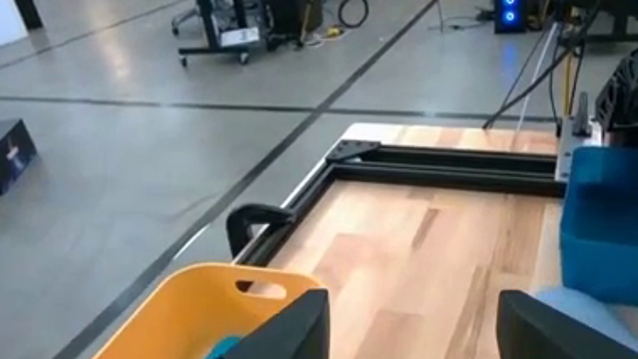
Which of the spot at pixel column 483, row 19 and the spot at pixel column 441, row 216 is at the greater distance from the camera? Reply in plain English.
It's the spot at pixel column 483, row 19.
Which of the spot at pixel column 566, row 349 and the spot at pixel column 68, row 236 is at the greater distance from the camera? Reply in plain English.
It's the spot at pixel column 68, row 236.
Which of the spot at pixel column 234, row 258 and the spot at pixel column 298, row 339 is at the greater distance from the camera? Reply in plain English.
It's the spot at pixel column 234, row 258.
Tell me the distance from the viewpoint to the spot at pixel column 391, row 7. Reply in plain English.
I'd say 515.3 cm.
